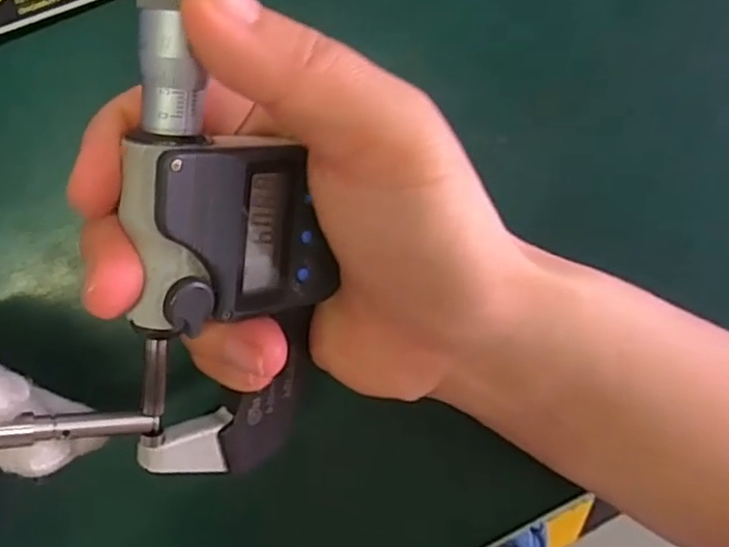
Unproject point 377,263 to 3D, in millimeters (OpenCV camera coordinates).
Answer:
(1, -3, 150)

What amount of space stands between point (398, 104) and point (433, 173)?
1.6 centimetres

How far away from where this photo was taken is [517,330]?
166mm

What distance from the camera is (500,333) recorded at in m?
0.165

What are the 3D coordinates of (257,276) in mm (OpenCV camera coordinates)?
(-27, 0, 163)

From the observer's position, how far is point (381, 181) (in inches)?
5.51

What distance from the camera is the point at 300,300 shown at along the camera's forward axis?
0.168 metres

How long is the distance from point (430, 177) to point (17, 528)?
0.219 m

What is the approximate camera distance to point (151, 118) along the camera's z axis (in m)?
0.136

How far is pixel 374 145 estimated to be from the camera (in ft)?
0.447

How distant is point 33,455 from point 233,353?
0.055 meters

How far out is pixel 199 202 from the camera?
5.40 inches

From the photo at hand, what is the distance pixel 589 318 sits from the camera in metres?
0.176

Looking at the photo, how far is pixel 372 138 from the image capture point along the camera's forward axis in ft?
0.444

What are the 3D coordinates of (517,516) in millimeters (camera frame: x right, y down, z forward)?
(49, 83, 261)
